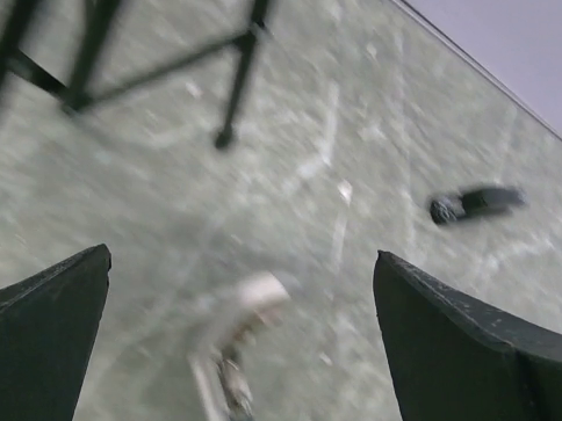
- camera range to pixel (323, 158): 45.3 centimeters
- camera range to pixel (448, 292): 10.8 centimeters
- camera range to pixel (41, 358): 10.1 centimeters
- camera range to pixel (314, 312): 39.9 centimeters
- camera range to pixel (467, 4): 61.2 centimeters
- camera range to pixel (167, 231): 34.4 centimeters
- 3D dist pixel (448, 292) to pixel (41, 358): 9.5 centimeters
